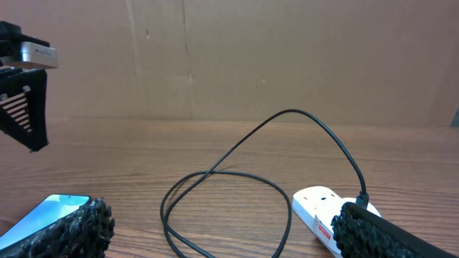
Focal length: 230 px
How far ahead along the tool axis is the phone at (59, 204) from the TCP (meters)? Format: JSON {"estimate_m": 0.196}
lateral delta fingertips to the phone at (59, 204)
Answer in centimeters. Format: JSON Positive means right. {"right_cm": -25.6}
